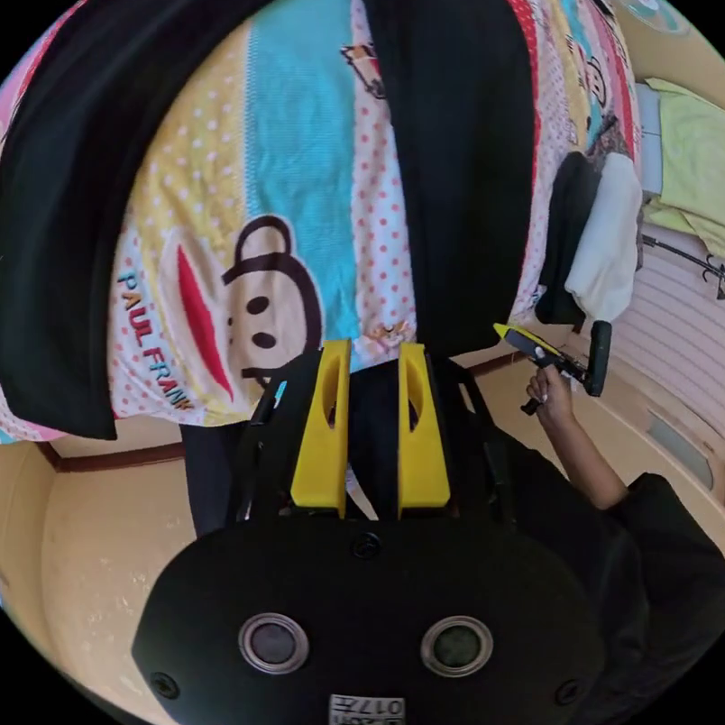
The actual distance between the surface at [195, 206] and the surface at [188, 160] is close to 42 mm.
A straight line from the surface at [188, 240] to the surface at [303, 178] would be 114 mm long.
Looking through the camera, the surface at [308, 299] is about 244 mm away.
